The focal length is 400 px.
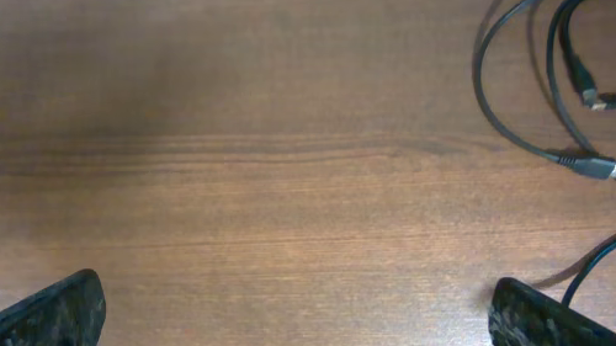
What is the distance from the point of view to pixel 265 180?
0.373 metres

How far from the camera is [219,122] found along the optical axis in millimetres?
388

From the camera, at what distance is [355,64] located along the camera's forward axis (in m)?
0.398

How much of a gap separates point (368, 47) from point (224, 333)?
11.84 inches

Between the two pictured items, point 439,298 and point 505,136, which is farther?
point 505,136

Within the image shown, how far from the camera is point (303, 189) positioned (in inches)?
14.56

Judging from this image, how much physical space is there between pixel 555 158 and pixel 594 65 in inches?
4.35

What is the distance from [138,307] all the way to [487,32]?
0.423 m

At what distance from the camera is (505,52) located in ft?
1.302

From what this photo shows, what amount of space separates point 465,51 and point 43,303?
41.1 cm

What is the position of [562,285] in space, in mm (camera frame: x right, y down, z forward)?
(215, 94, 344)

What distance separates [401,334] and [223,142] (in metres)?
0.232

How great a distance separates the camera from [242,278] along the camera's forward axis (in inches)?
13.89

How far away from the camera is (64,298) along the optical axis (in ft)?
0.266

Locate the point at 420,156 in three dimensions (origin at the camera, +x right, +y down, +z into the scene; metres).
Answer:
(0.105, -0.015, 0.374)

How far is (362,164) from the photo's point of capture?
14.71 inches

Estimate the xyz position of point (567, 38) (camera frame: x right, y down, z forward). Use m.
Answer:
(0.256, -0.133, 0.391)

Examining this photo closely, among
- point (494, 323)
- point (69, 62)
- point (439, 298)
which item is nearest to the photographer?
point (494, 323)

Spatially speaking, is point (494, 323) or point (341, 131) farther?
point (341, 131)

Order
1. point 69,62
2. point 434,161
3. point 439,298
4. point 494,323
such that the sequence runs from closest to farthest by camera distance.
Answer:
point 494,323
point 439,298
point 434,161
point 69,62

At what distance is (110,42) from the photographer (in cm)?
41.3

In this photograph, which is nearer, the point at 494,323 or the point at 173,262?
the point at 494,323

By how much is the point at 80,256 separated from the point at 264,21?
29.0 cm
